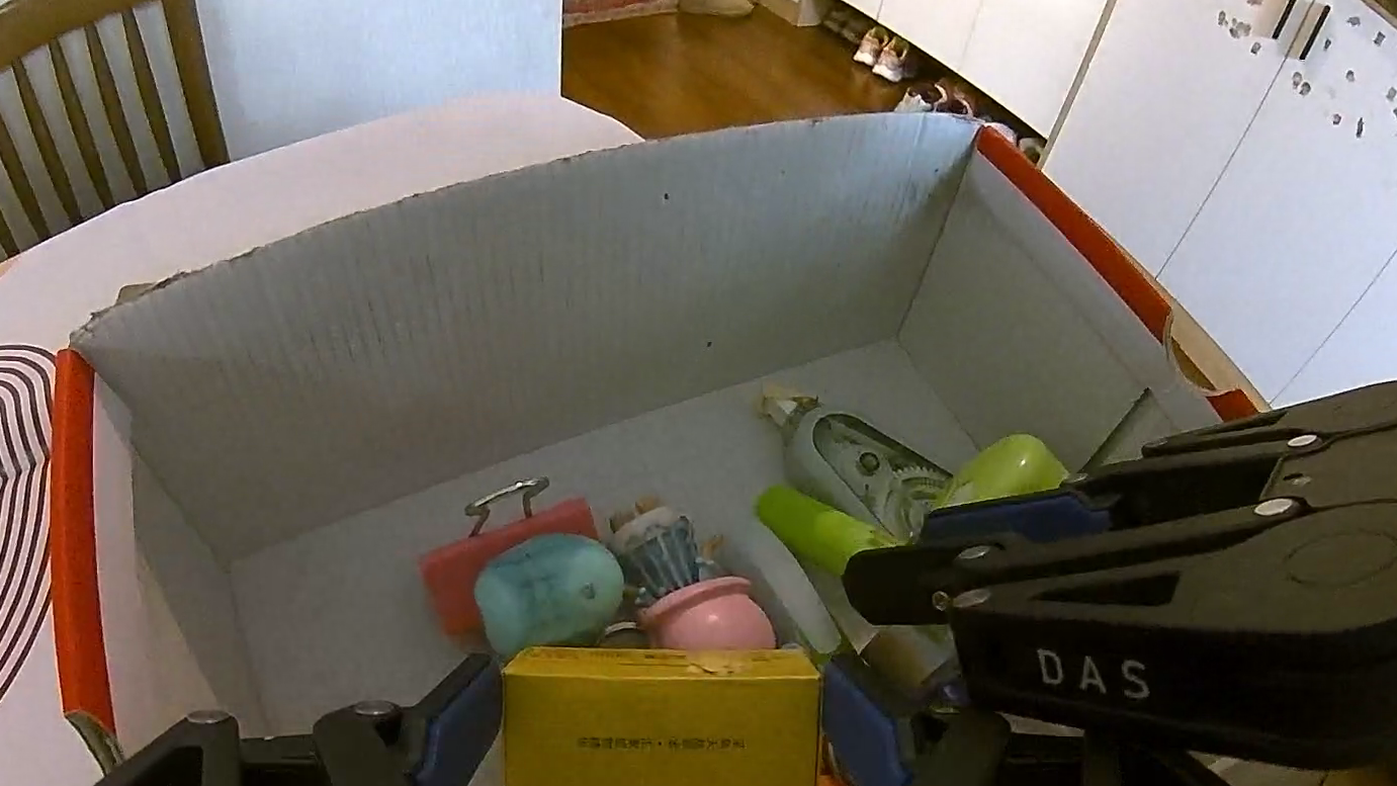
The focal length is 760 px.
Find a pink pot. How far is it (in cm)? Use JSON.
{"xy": [711, 615], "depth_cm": 19.5}
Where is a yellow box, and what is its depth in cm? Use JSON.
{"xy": [599, 724], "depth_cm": 14.4}
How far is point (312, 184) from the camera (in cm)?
32.6
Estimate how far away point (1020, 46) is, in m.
1.470
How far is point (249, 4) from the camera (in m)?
0.723
